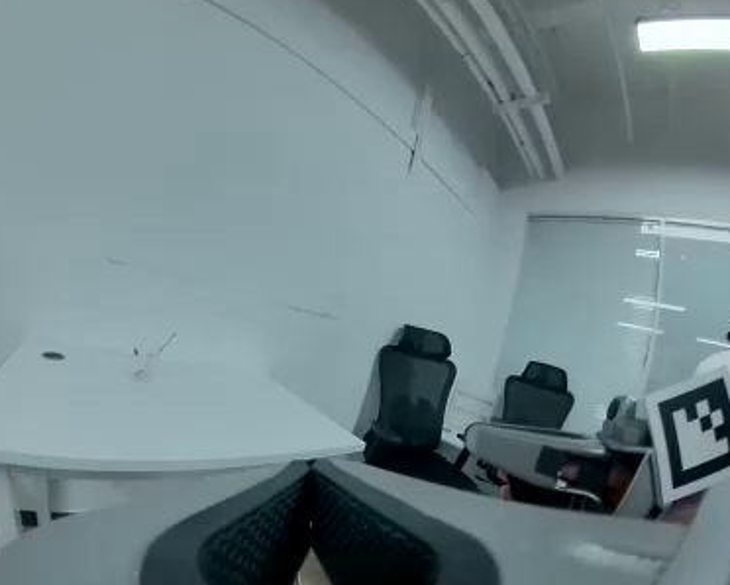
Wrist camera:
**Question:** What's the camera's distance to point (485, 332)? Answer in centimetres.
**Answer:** approximately 258.3 cm

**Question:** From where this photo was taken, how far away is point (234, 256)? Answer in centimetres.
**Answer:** approximately 106.2 cm

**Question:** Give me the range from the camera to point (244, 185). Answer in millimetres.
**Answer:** approximately 1062 mm

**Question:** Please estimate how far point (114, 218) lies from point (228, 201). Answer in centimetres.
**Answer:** approximately 41.1 cm

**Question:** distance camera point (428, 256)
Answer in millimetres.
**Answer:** approximately 2003 mm

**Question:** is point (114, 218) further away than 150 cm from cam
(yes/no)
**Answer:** no

